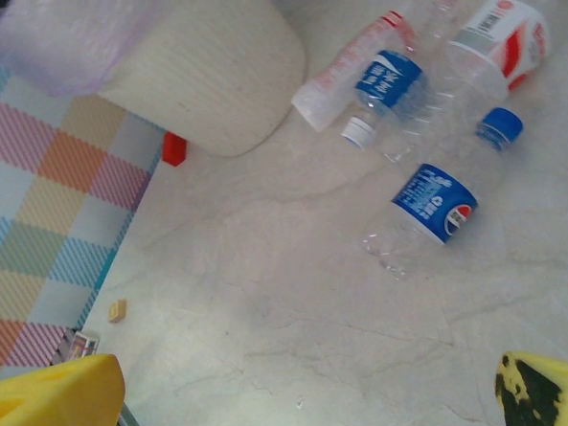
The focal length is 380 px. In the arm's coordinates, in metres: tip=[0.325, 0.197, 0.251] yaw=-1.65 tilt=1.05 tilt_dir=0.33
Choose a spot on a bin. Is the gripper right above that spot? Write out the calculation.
Bin: pixel (211, 77)
Spot straight below the gripper: (500, 400)
Offset right in the image ~ -0.207 m
Offset up in the image ~ 0.341 m
Image right, in the arm's axes = (cos(yaw), sin(yaw)) = (cos(-1.65), sin(-1.65)) = (-0.079, -0.997)
Image up, in the arm's axes = (-sin(yaw), cos(yaw)) = (0.997, -0.079)
Move = offset right * image right + offset up * image up = -0.207 * (-0.079, -0.997) + 0.341 * (0.997, -0.079) = (0.356, 0.179) m
New position = tip + move = (0.325, 0.197) + (0.356, 0.179) = (0.681, 0.376) m
Distance to move = sqrt(0.356**2 + 0.179**2) = 0.398 m
Lined up (within 0.02 m)? 0.398 >= 0.02, so no
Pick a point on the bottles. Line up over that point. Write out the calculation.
Bottles: pixel (432, 206)
Spot straight below the gripper: (500, 400)
Offset right in the image ~ -0.009 m
Offset up in the image ~ 0.135 m
Image right, in the arm's axes = (cos(yaw), sin(yaw)) = (cos(-1.65), sin(-1.65)) = (-0.079, -0.997)
Image up, in the arm's axes = (-sin(yaw), cos(yaw)) = (0.997, -0.079)
Move = offset right * image right + offset up * image up = -0.009 * (-0.079, -0.997) + 0.135 * (0.997, -0.079) = (0.135, -0.002) m
New position = tip + move = (0.325, 0.197) + (0.135, -0.002) = (0.460, 0.195) m
Distance to move = sqrt(0.135**2 + (-0.002)**2) = 0.135 m
Lined up before the move (within 0.02 m)? 0.135 >= 0.02, so no
